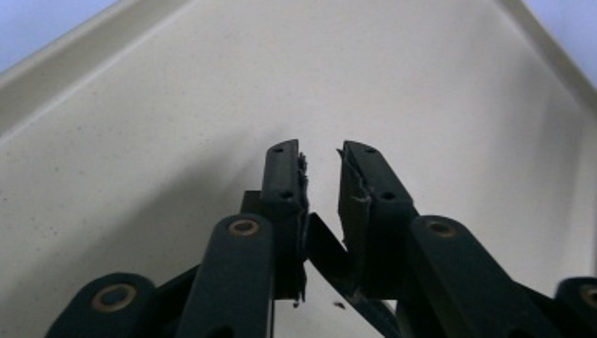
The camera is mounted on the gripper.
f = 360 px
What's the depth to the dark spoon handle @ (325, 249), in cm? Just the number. 8.5
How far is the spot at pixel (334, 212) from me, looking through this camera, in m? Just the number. 0.137
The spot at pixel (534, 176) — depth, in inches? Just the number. 8.6
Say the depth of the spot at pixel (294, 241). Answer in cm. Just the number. 7.3
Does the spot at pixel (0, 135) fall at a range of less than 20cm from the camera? Yes.
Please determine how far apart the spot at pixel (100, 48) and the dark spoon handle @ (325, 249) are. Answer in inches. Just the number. 3.5
